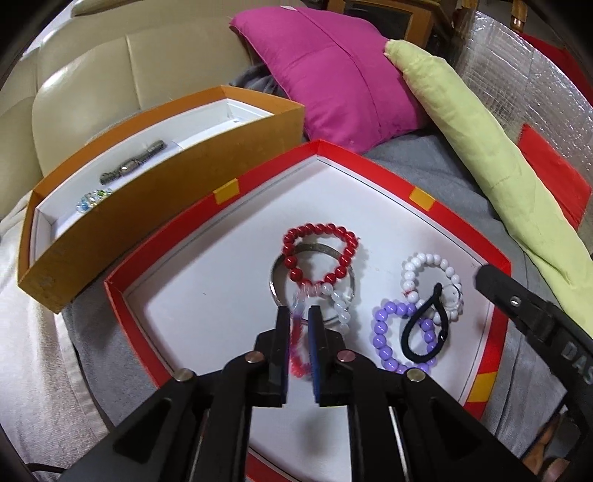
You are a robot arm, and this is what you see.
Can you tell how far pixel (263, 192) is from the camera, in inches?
Around 8.5 inches.
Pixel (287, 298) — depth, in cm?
Looks like 15.3 centimeters.
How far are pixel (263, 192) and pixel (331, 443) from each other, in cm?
Just about 21.6 centimeters.
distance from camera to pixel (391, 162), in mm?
The depth is 261 millimeters.
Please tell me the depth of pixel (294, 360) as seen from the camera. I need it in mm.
The depth is 122 millimeters.
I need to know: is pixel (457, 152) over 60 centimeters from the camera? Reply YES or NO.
NO
